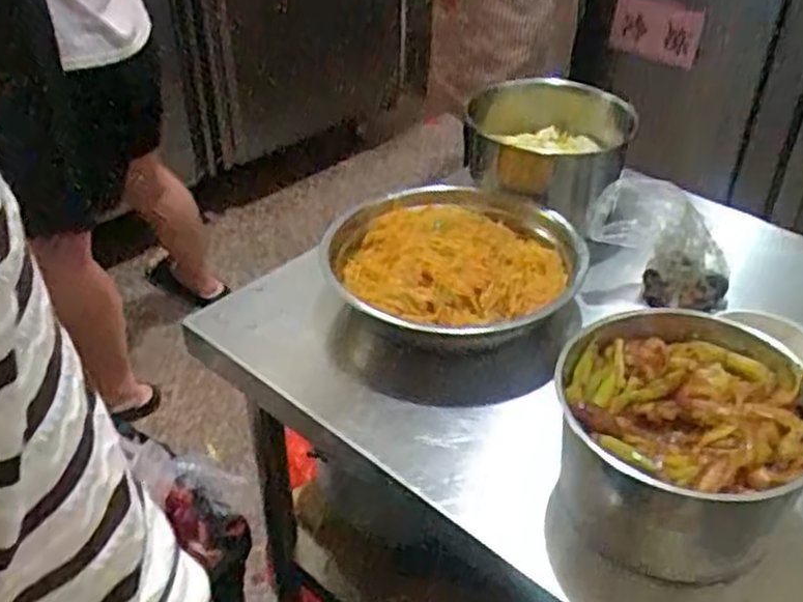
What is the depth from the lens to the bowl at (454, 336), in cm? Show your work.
Edge pixels: (319, 245), (585, 277)
Actual size parallel to the image plane ≈ 26.9 cm
Apparent size = sqrt((585 - 319)^2 + (277 - 245)^2) = 268 px
Focal length ≈ 800 px
Depth = focal length * actual size / apparent size = 800 * 26.9 / 268 = 80.3 cm
